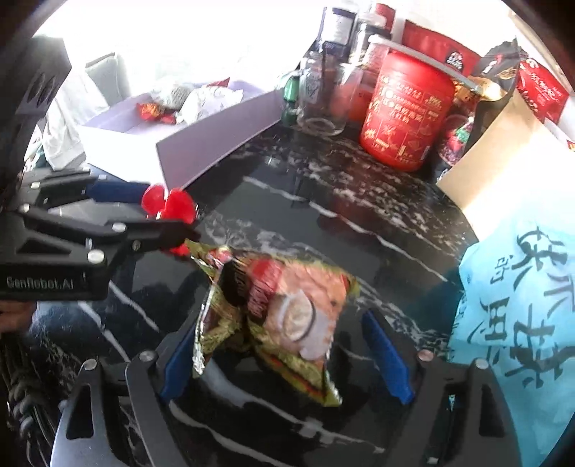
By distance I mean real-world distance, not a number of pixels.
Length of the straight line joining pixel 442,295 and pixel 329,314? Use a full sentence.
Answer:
The distance of pixel 442,295 from pixel 329,314 is about 13.5 centimeters.
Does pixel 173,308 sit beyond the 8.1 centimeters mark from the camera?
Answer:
yes
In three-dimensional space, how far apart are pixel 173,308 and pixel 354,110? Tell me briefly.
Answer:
Straight-line distance, pixel 173,308 to pixel 354,110: 35.7 centimeters.
